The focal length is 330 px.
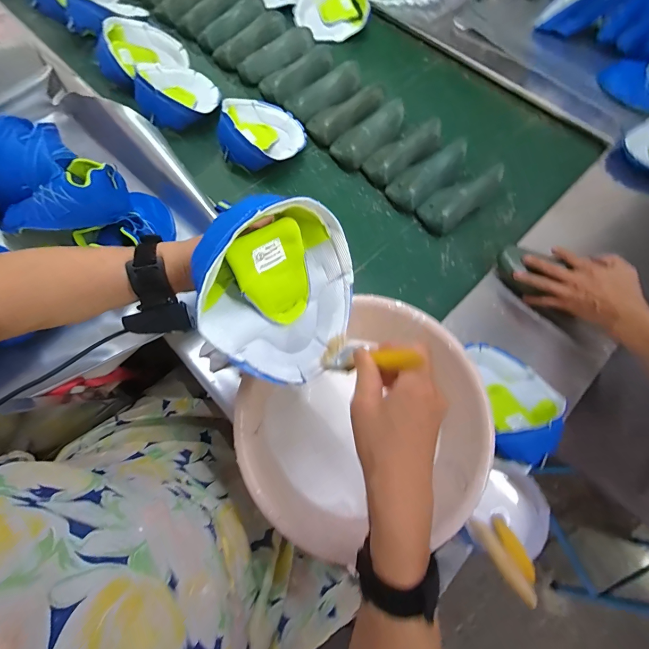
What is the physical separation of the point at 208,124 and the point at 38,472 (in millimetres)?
766

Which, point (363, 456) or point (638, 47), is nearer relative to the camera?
point (363, 456)

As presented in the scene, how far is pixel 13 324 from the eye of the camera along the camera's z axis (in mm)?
318

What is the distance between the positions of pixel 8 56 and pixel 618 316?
119.5cm

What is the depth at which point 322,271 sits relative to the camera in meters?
0.378

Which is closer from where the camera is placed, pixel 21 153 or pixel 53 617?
pixel 53 617

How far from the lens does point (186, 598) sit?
246mm

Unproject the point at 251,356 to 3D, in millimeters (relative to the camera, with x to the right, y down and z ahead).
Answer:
(-71, 31, 322)

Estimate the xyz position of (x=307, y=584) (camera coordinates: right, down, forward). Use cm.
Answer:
(-2.3, 34.7, 44.1)

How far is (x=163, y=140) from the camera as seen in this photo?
0.634m

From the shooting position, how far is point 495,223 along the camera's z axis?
2.421 ft

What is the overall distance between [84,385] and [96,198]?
0.905 ft

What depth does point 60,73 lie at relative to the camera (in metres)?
0.676

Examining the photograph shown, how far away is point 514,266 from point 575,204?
1.198 ft

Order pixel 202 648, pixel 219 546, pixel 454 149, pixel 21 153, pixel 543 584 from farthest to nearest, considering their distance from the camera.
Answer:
pixel 543 584 > pixel 454 149 > pixel 21 153 > pixel 219 546 > pixel 202 648

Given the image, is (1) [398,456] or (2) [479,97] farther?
(2) [479,97]

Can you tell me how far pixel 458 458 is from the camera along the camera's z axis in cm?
41.8

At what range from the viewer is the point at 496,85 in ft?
2.893

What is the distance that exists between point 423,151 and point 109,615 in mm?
855

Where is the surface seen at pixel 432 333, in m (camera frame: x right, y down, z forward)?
(0.147, 0.013, 0.449)

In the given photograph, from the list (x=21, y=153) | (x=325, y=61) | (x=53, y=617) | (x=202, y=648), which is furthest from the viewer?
(x=325, y=61)

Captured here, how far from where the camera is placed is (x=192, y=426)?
551 millimetres

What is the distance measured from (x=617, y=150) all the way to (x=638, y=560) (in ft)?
4.127
